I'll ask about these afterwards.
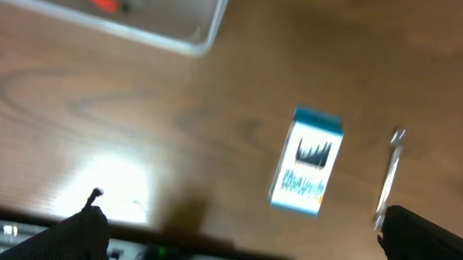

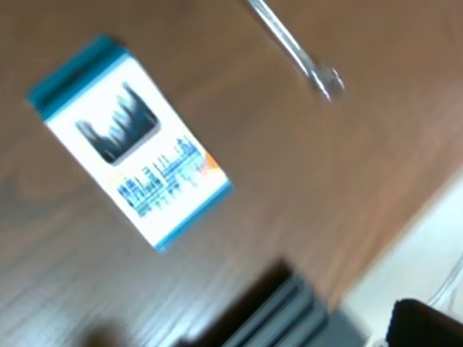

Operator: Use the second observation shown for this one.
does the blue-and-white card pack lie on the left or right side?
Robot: Left.
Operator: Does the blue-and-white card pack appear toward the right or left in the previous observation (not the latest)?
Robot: Right.
